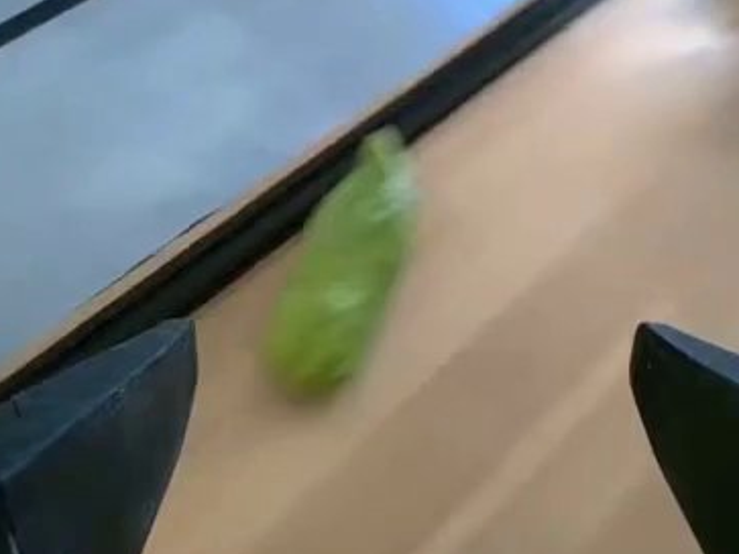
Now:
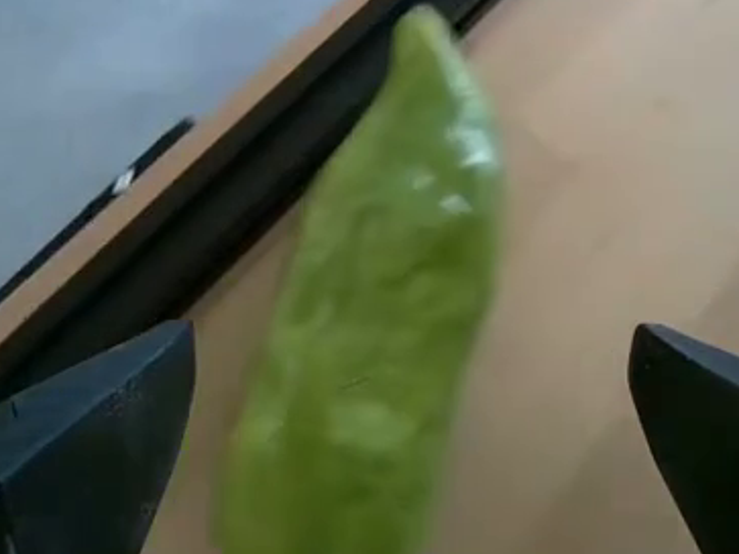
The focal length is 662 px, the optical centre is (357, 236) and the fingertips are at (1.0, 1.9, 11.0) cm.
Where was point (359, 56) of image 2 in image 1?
[343, 156]
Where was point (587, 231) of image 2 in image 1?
[462, 254]
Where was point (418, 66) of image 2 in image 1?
[373, 159]
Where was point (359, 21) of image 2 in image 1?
[345, 139]
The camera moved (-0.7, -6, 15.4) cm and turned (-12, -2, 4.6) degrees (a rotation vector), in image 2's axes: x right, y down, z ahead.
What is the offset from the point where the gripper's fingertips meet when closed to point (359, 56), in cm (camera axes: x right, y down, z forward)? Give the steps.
Match in image 1: (343, 156)
Lens distortion: too large to triangulate
Depth ≈ 17.8 cm
Right of the camera = (x − centre x) × depth / focal length = (359 − 357) × 17.8 / 662 = 0.1 cm
Down from the camera = (y − centre y) × depth / focal length = (56 − 236) × 17.8 / 662 = -4.8 cm
From the fingertips = (right, down, depth) − fingertips = (0.1, -4.8, 17.8) − (1.0, 1.9, 11.0) = (-0.9, -6.7, 6.8) cm
Between the fingers? no
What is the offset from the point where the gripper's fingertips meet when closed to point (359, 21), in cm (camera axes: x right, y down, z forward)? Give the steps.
Match in image 1: (345, 139)
Lens distortion: small, but there's too little parallax to triangulate reliably
Depth ≈ 17.8 cm
Right of the camera = (x − centre x) × depth / focal length = (359 − 357) × 17.8 / 662 = 0.1 cm
Down from the camera = (y − centre y) × depth / focal length = (21 − 236) × 17.8 / 662 = -5.8 cm
From the fingertips = (right, down, depth) − fingertips = (0.1, -5.8, 17.8) − (1.0, 1.9, 11.0) = (-0.9, -7.7, 6.8) cm
Between the fingers? no
